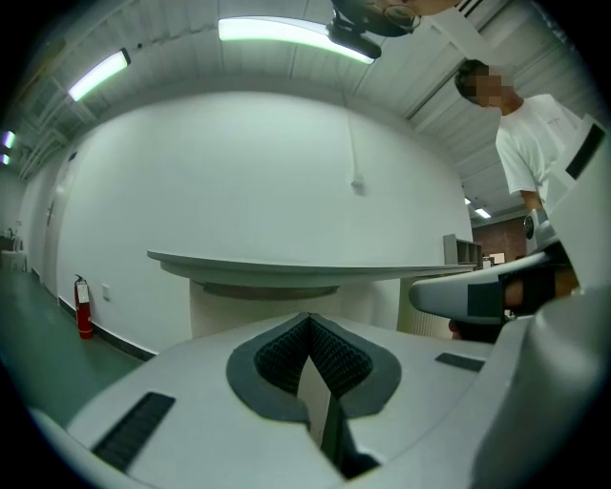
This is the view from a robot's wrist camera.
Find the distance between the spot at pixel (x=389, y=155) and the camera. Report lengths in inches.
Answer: Roughly 41.5 inches.
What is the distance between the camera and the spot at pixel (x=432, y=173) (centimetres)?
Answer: 121.3 centimetres or so.
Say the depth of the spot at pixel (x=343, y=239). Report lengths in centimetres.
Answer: 83.5 centimetres or so.
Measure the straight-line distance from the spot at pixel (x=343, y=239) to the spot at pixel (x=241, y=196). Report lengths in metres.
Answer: About 0.632 metres, straight-line.
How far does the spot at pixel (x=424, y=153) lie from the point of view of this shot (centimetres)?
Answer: That's 124.0 centimetres.
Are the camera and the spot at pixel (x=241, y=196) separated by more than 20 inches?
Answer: Yep
